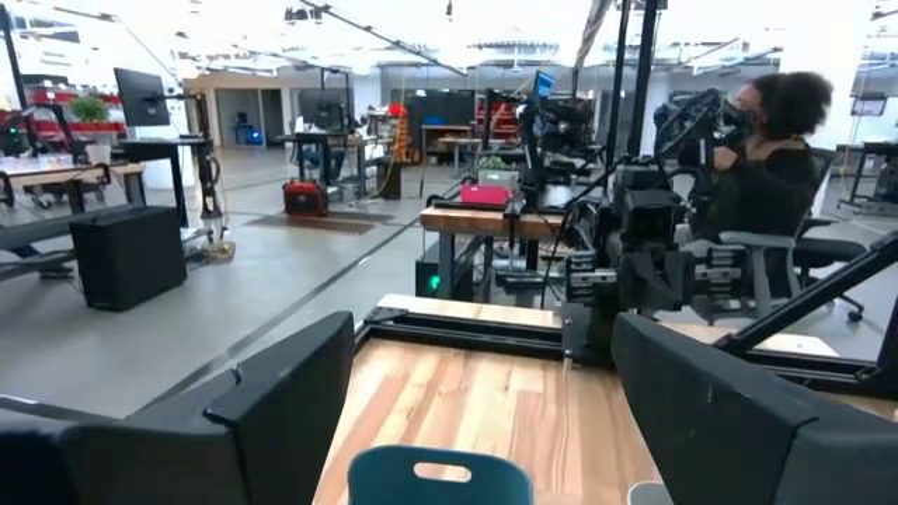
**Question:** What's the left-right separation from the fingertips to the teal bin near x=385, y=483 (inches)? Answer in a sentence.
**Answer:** The horizontal offset in the image from the tool tip to the teal bin near x=385, y=483 is 2.6 in to the left.

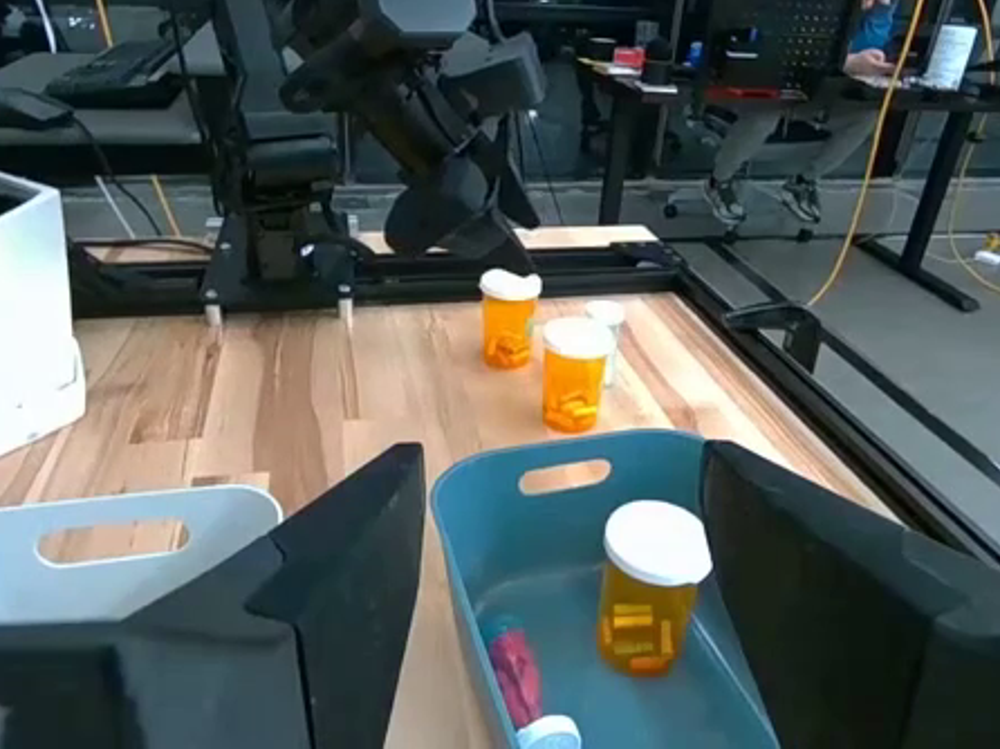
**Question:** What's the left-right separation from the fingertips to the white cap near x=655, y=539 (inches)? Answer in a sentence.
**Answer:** The horizontal offset in the image from the tool tip to the white cap near x=655, y=539 is 2.0 in to the right.

